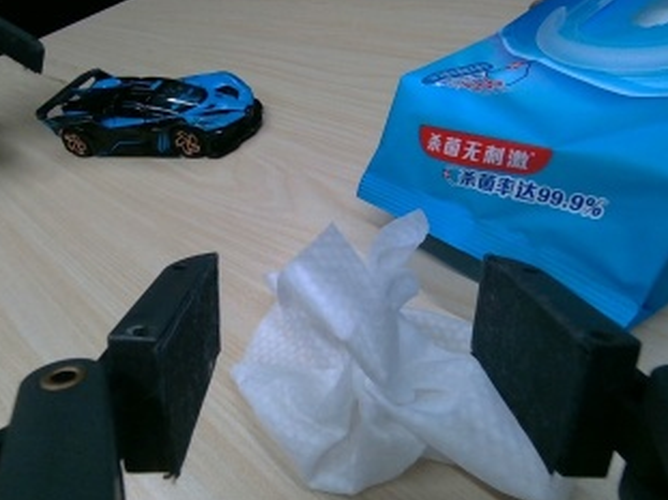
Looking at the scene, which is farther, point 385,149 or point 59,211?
point 59,211

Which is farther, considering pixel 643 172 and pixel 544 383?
pixel 643 172

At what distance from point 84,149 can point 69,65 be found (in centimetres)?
23.0

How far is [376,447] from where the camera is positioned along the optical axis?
0.12 m

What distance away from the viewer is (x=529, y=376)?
0.08m

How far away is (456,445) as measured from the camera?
117mm

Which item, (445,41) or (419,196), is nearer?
(419,196)

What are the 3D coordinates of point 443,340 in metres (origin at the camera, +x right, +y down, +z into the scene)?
(0.037, 0.031, 0.164)

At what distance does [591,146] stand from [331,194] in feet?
0.40

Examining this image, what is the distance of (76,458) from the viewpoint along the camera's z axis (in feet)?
0.16

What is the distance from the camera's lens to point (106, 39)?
1.677 feet

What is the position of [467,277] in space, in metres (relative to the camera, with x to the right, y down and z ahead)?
(0.051, 0.011, 0.185)

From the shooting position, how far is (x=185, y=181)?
0.27 m

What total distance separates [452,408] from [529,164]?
0.259ft

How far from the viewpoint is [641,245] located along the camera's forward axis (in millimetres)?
133

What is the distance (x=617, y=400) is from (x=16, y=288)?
0.823 feet

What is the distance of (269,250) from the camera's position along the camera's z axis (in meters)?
0.21

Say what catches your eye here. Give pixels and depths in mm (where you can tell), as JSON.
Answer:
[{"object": "wipe", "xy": [353, 340]}, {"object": "pack", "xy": [587, 134], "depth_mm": 143}, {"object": "car", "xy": [153, 112], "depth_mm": 287}]
